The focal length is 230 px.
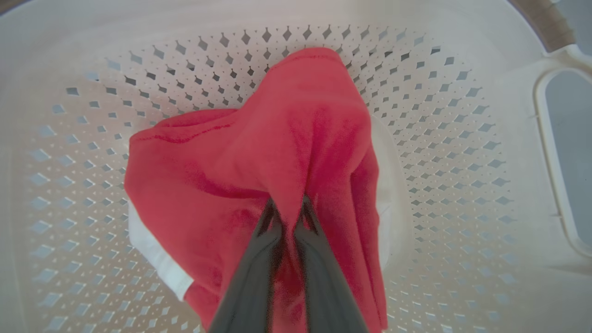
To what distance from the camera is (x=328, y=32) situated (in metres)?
0.14

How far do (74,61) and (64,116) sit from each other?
47 millimetres

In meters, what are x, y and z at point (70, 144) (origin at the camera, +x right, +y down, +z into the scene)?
(-0.165, -0.024, 0.153)

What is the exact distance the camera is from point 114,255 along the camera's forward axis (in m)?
0.18

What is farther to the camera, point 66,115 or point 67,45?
point 66,115

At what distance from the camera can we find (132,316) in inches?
6.69

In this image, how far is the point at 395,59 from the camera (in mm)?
143

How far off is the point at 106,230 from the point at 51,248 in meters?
0.04

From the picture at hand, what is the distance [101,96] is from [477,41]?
9.06 inches

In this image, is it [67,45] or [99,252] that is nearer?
[67,45]

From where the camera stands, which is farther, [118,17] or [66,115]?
[66,115]

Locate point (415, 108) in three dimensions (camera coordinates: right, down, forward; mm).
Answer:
(82, -48, 153)

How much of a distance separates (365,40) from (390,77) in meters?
0.03

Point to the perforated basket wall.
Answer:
[462,139]

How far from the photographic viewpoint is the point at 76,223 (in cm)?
15.6

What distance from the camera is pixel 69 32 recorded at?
108 millimetres

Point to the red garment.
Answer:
(278, 139)

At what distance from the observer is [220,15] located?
12.5cm

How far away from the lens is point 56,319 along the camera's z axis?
13.1 centimetres
